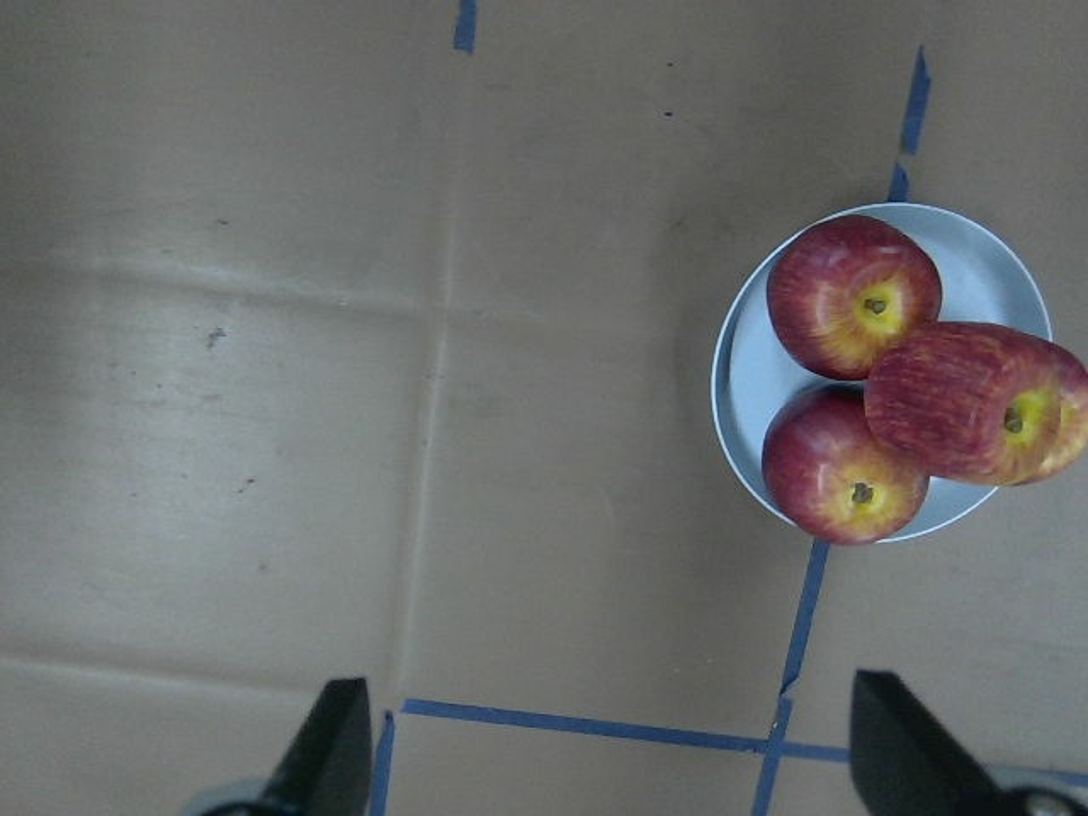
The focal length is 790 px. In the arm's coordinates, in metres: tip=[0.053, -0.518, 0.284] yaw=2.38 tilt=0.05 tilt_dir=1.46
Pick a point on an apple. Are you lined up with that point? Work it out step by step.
Apple: pixel (852, 284)
Going straight down, the gripper lands at: (558, 442)
Gap right in the picture ~ 0.132 m
Gap up in the picture ~ 0.083 m
Picture right, in the arm's axes = (cos(yaw), sin(yaw)) = (cos(2.38), sin(2.38)) = (-0.724, 0.690)
Picture up, in the arm's axes = (-sin(yaw), cos(yaw)) = (-0.690, -0.724)
Move = gap right * picture right + gap up * picture up = 0.132 * (-0.724, 0.690) + 0.083 * (-0.690, -0.724) = (-0.153, 0.031) m
Goal = tip + move = (0.053, -0.518) + (-0.153, 0.031) = (-0.100, -0.487) m
Length of the move = sqrt((-0.153)**2 + 0.031**2) = 0.156 m
Lined up (within 0.02 m)? 0.156 >= 0.02, so no
